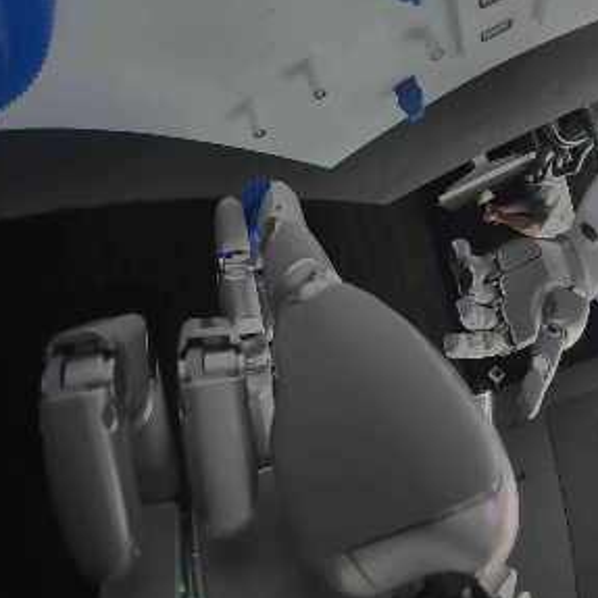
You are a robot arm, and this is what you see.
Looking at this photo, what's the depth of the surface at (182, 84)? 11.9 cm
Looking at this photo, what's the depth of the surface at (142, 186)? 19.4 cm
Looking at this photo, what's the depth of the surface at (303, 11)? 10.3 cm
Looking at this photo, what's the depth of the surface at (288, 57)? 12.9 cm
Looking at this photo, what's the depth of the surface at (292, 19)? 10.6 cm
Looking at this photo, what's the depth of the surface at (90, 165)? 14.0 cm
